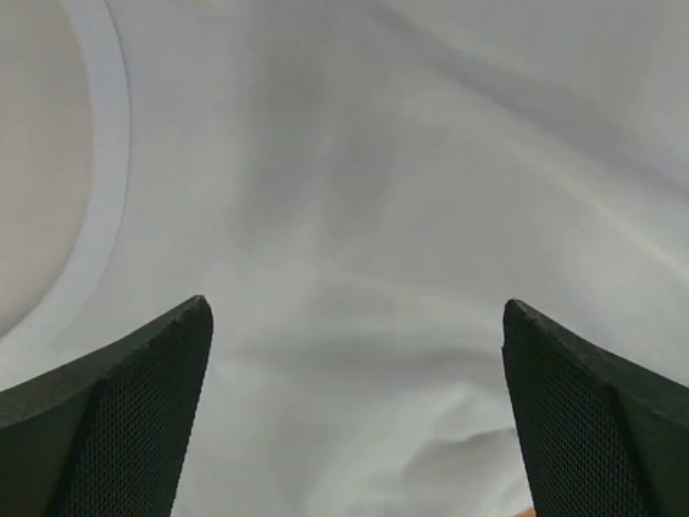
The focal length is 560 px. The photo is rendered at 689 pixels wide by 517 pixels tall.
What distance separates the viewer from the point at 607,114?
0.21 metres

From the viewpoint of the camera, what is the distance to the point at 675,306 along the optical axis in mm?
254

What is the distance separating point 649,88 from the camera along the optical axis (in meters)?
0.21

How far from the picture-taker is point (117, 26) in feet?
0.64

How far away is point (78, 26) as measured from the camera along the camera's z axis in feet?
0.63

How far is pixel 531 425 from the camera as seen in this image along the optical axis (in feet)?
0.42

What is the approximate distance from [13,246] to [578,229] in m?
0.23

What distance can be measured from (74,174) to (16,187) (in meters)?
0.02

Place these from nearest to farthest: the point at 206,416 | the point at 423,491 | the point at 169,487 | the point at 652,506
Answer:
the point at 652,506 → the point at 169,487 → the point at 206,416 → the point at 423,491

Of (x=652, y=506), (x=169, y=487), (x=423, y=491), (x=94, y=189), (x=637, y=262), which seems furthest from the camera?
(x=423, y=491)

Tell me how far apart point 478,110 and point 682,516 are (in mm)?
169

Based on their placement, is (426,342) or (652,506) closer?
(652,506)

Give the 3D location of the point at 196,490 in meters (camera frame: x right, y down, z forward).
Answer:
(-0.074, 0.115, 0.283)

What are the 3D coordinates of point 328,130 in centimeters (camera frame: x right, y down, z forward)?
(-0.6, -4.9, 21.2)

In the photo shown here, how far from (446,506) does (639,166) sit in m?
0.20

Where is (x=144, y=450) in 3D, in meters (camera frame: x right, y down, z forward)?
(-0.038, 0.036, 0.108)

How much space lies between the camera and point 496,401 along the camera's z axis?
271mm

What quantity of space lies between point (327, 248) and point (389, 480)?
13.3 cm

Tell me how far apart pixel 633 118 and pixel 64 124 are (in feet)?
0.72

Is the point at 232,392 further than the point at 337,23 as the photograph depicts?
Yes

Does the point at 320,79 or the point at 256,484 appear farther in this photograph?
the point at 256,484

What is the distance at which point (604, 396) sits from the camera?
8.9 cm

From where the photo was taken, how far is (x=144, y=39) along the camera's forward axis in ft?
0.64
